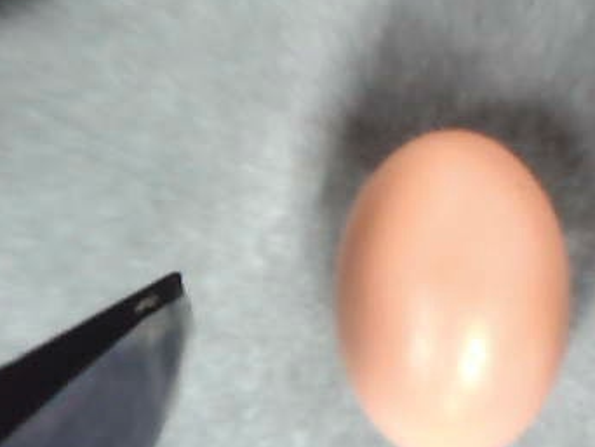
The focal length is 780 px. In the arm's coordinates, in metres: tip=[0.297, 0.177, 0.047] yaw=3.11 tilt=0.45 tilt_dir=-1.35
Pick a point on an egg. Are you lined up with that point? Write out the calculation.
Egg: at (453, 294)
Where the gripper would land: (415, 293)
Error right in the image ≈ 0.007 m
Error up in the image ≈ 0.000 m
Image right, in the arm's axes = (cos(yaw), sin(yaw)) = (cos(3.11), sin(3.11)) = (-1.000, 0.032)
Image up, in the arm's axes = (-sin(yaw), cos(yaw)) = (-0.032, -1.000)
Move = error right × image right + error up × image up = 0.007 × (-1.000, 0.032) + 0.000 × (-0.032, -1.000) = (-0.007, 0.000) m
New position = tip + move = (0.297, 0.177) + (-0.007, 0.000) = (0.290, 0.177) m
Distance to move = √((-0.007)² + 0.000²) = 0.007 m
Lined up (within 0.02 m)? 0.007 < 0.02, so yes
